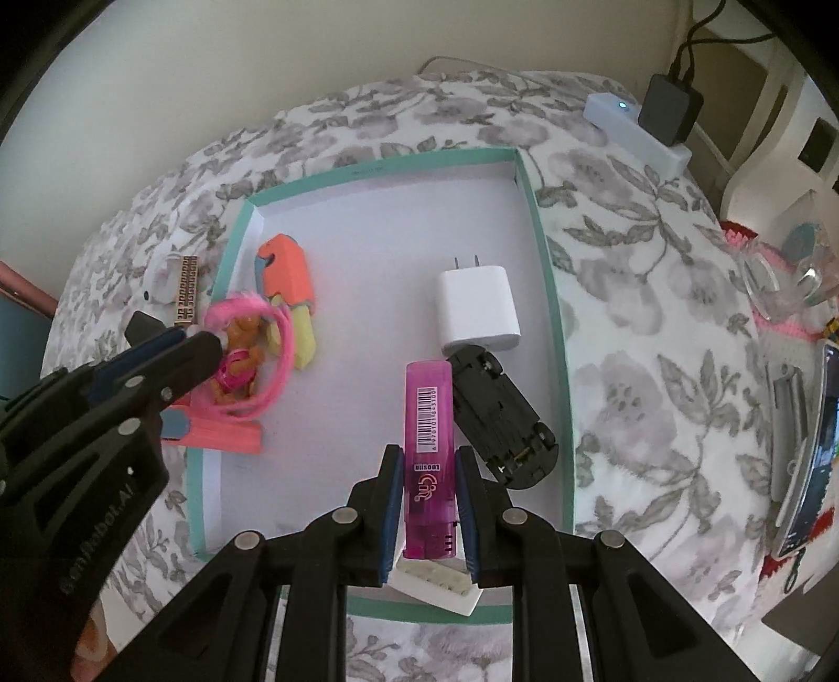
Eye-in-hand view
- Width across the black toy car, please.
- 3.4 cm
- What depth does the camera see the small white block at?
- 12.9 cm
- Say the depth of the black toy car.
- 14.9 cm
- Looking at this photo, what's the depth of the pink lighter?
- 11.9 cm
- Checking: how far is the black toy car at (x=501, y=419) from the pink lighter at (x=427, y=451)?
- 4.7 cm
